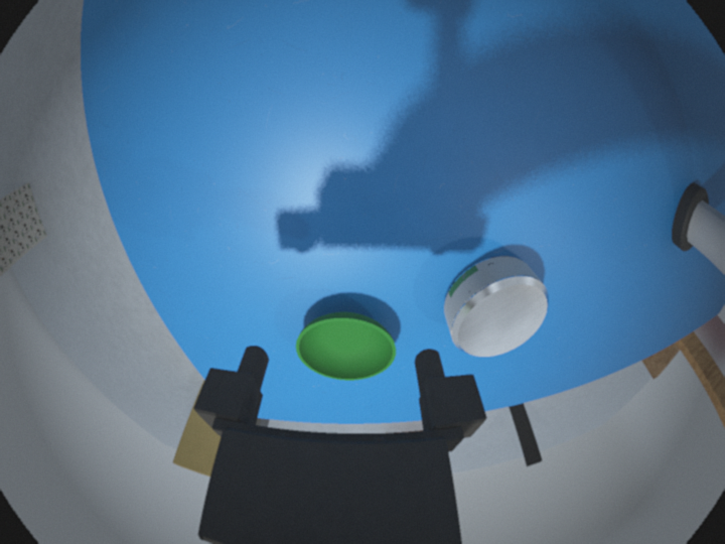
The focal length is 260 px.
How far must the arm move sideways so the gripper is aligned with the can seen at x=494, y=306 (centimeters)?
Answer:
Right 10.4 cm.
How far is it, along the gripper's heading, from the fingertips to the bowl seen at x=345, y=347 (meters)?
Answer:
Around 0.076 m.
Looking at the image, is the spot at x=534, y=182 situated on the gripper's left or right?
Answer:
Right.
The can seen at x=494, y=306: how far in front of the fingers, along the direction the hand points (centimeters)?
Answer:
Around 4.3 cm.
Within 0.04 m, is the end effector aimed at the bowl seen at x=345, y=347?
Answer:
No.
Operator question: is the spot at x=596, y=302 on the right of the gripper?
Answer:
Yes.
